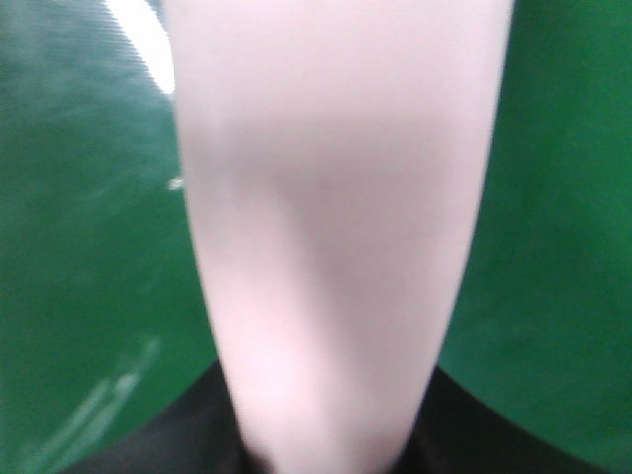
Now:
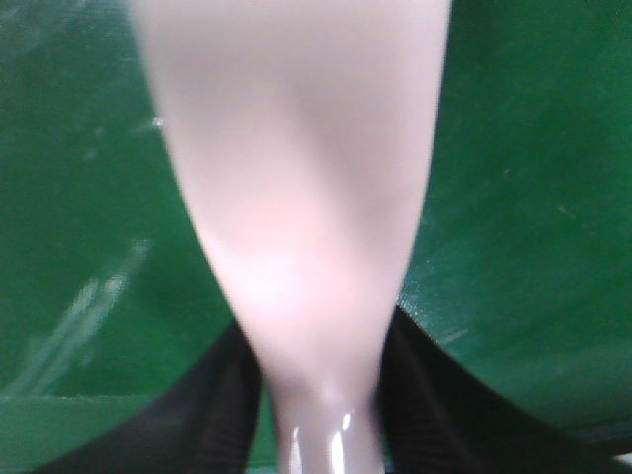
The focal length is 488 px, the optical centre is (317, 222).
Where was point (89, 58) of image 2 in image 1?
[157, 225]
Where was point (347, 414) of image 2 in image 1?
out of view
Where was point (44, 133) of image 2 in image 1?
[117, 278]
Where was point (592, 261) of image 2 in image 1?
[559, 375]
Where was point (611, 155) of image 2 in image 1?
[561, 289]
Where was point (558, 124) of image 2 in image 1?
[514, 266]
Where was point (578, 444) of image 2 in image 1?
on the gripper
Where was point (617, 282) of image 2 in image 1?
[583, 394]
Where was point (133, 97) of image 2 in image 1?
[187, 251]
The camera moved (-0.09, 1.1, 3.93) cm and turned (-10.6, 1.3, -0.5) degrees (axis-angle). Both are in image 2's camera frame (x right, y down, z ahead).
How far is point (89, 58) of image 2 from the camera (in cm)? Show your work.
Same point in image 1: (157, 225)
Lens distortion: small
With the camera's turn undone = (157, 225) rotated by (10.6, -1.3, 0.5) degrees = (142, 132)
Parallax in y = 132 - 58 = 74 px
Pixels from centre = 132 - 222 = -90 px
Depth = (focal length × move down - pixels from centre × move ahead) / parallax = (488 × 1.1 - (-90) × 3.93) / 74 = (536.8 - (-353.7)) / 74 = 890.5 / 74 = 12.0 cm
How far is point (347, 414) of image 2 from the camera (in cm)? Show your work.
Same point in image 1: out of view, so can't triangulate
Depth ≈ 9.8 cm
